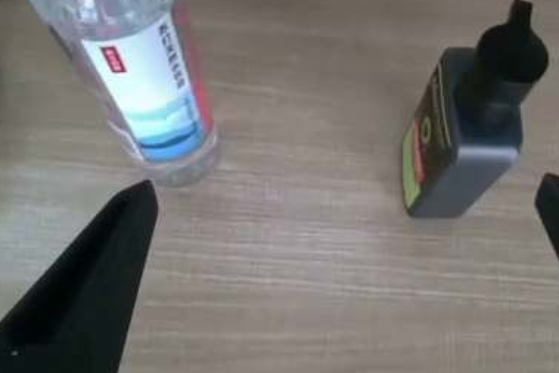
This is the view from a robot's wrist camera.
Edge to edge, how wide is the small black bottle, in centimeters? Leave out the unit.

5.6

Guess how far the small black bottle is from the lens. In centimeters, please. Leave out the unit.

22.5

